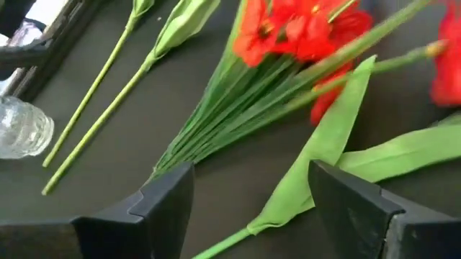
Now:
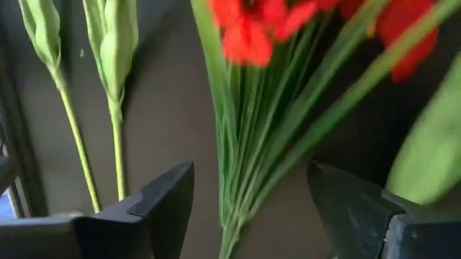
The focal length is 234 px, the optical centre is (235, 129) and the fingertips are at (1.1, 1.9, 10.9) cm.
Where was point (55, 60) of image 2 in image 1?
[140, 11]
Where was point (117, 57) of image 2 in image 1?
[178, 30]
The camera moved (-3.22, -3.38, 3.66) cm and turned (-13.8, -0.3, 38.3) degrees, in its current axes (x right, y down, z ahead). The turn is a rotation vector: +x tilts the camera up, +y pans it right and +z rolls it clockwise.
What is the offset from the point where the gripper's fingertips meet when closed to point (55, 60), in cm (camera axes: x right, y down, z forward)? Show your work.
Match in image 1: (140, 11)
Lens distortion: small
With the camera's turn undone = (140, 11) rotated by (13.8, 0.3, -38.3) degrees = (52, 36)
Shift in y = 36 - 60 = -24 px
Pixels from centre = 36 - 129 = -93 px
Depth = (focal length * move down - pixels from centre * move ahead) / shift = (234 * (-3.38) - (-93) * 3.66) / (-24) = (-790.92 - (-340.38)) / (-24) = -450.54 / (-24) = 18.8 cm
Right of the camera = (x - centre x) * depth / focal length = (55 - 235) * 18.8 / 234 = -14.5 cm
Down from the camera = (y - centre y) * depth / focal length = (60 - 129) * 18.8 / 234 = -5.5 cm
From the fingertips = (right, down, depth) - fingertips = (-14.5, -5.5, 18.8) - (1.1, 1.9, 10.9) = (-15.6, -7.4, 7.9) cm
If I closed now, would that point be between the fingertips? no
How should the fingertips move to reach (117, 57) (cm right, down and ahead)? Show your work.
Match in image 1: (178, 30)
Lens distortion: small
With the camera's turn undone = (178, 30) rotated by (13.8, 0.3, -38.3) degrees = (99, 26)
Shift in y = 26 - 57 = -31 px
Pixels from centre = 26 - 129 = -103 px
Depth = (focal length * move down - pixels from centre * move ahead) / shift = (234 * (-3.38) - (-103) * 3.66) / (-31) = (-790.92 - (-376.98)) / (-31) = -413.94 / (-31) = 13.4 cm
Right of the camera = (x - centre x) * depth / focal length = (117 - 235) * 13.4 / 234 = -6.8 cm
Down from the camera = (y - centre y) * depth / focal length = (57 - 129) * 13.4 / 234 = -4.1 cm
From the fingertips = (right, down, depth) - fingertips = (-6.8, -4.1, 13.4) - (1.1, 1.9, 10.9) = (-7.9, -6.0, 2.5) cm
If I closed now, would that point be between the fingertips? no
